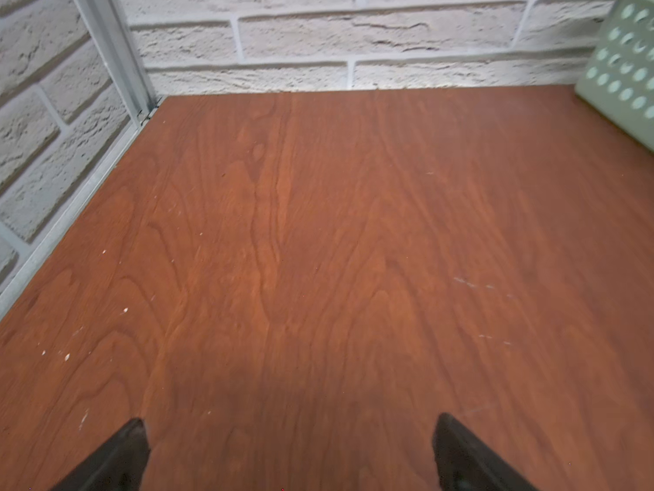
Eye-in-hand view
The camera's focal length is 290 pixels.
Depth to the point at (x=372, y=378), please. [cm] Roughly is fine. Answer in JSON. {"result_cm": 16}
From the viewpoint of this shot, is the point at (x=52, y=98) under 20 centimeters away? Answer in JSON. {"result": false}
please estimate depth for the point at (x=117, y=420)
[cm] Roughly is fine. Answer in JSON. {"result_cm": 14}
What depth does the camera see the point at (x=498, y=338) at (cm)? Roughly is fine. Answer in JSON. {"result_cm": 18}
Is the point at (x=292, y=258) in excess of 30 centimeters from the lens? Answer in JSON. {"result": false}
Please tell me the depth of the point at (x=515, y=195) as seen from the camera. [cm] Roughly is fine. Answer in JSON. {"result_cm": 25}
